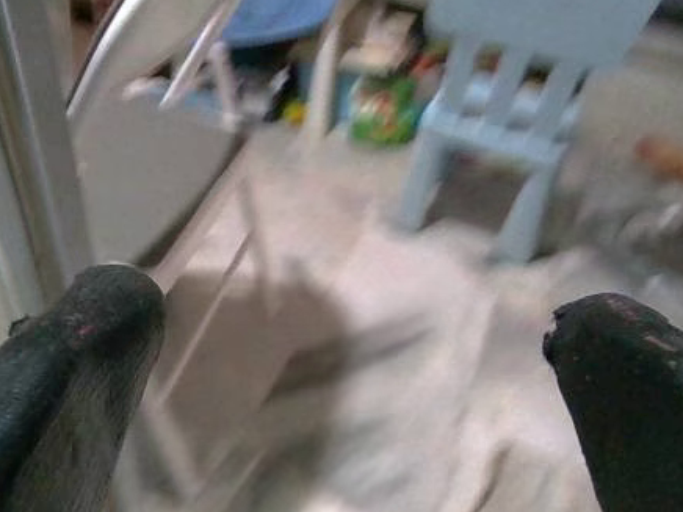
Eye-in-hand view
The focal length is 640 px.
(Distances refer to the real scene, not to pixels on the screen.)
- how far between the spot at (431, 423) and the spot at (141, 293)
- around 0.965m
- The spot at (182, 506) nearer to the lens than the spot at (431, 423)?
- yep
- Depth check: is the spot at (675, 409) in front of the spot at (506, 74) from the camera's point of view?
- yep
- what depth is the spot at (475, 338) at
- around 1.170m
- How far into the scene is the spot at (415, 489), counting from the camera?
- around 0.916m
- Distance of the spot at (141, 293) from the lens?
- around 0.094m
